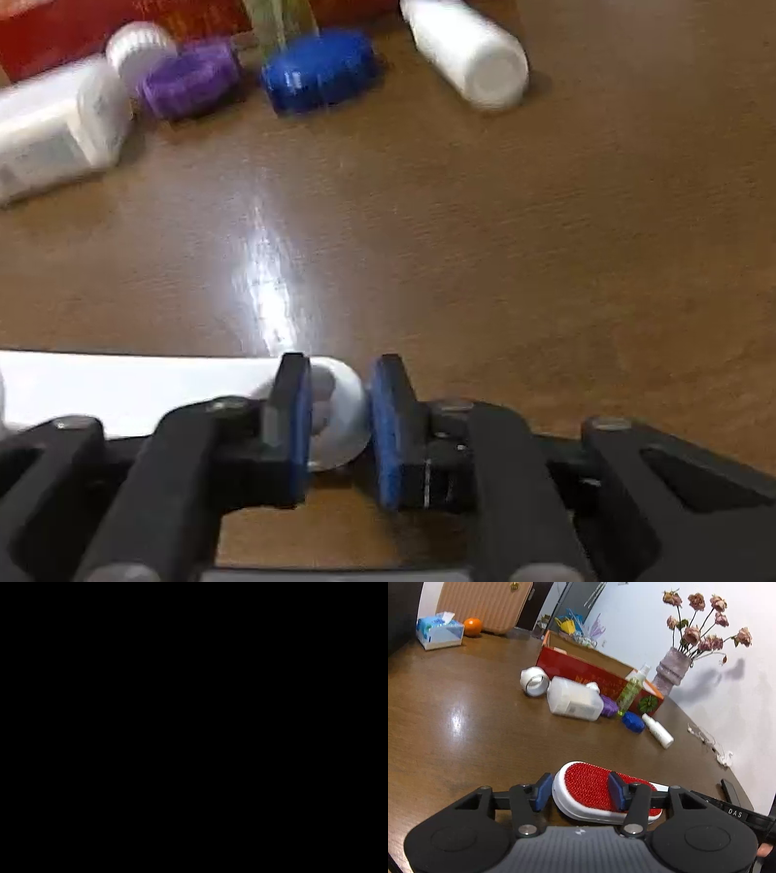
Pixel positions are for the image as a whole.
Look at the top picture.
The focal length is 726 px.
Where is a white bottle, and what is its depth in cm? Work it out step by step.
Location: (463, 49)
Edge pixels: (437, 70), (490, 20)
Span in pixels = √((490 - 437)² + (70 - 20)²) = 73 px
Real span ≈ 3.0 cm
Depth = focal length × real span / span in pixels = 726 × 3.0 / 73 = 29.8 cm
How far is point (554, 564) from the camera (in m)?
0.063
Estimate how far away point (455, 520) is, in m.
0.148
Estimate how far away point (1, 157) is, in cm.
33.4
